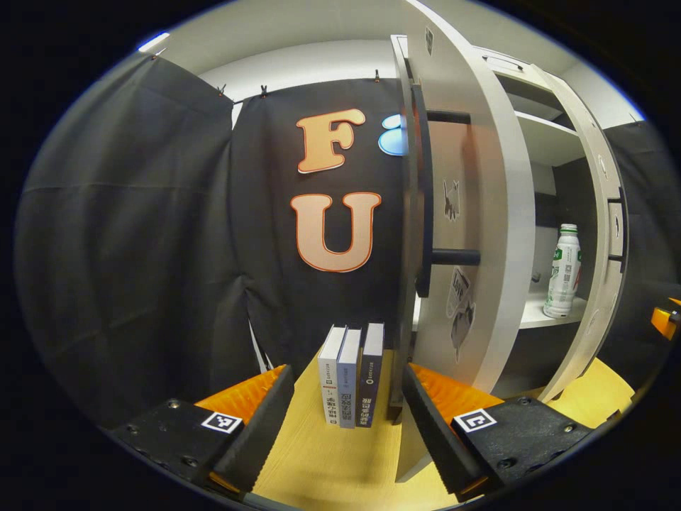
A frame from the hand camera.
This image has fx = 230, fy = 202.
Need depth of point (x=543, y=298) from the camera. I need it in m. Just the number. 0.393
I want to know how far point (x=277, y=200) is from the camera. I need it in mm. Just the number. 815
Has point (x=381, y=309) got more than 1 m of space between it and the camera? No
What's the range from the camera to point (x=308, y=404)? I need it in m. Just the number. 0.490
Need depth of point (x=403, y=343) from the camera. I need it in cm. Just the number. 34.2
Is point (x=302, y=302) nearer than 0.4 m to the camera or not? No
